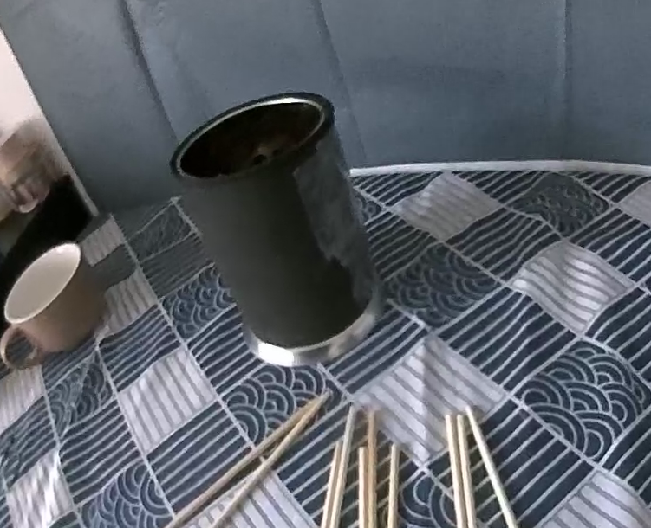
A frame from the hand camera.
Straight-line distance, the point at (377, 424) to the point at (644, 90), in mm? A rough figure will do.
They're about 377 mm apart.
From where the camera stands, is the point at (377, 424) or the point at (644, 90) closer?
That's the point at (377, 424).
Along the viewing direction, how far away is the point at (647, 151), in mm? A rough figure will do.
The depth is 452 mm.
